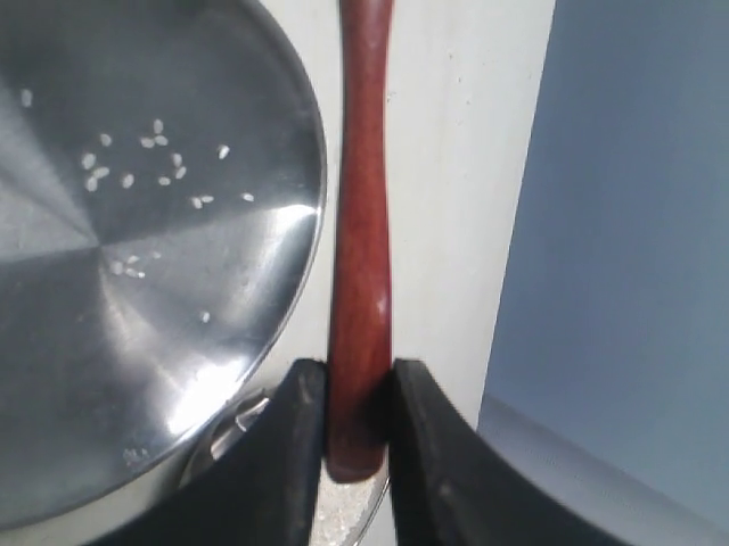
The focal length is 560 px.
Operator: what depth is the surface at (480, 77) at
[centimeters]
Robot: The depth is 39.3 centimeters.
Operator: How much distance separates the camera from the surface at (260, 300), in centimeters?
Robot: It's roughly 26.7 centimeters from the lens.
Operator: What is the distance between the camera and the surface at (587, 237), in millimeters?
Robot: 798 millimeters from the camera.
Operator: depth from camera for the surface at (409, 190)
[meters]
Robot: It's roughly 0.370 meters from the lens.
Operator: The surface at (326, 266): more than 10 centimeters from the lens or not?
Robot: Yes.
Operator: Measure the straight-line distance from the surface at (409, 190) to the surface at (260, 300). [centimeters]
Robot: 14.5 centimeters or so.
